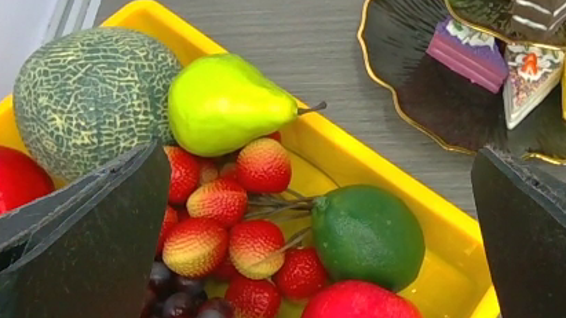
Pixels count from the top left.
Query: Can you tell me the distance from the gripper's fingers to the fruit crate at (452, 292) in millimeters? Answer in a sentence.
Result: Distance from the claw tips to the fruit crate is estimated at 265 mm.
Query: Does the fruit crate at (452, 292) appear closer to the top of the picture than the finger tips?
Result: No.
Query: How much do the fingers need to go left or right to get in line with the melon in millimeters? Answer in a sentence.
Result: To line the gripper up with the melon, it needs to move 152 mm to the left.
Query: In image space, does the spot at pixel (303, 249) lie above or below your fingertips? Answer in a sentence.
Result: The spot at pixel (303, 249) appears below the fingertips in the image.
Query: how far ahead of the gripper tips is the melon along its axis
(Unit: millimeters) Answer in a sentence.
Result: The approach-axis offset between the TCP and the melon is 143 mm.
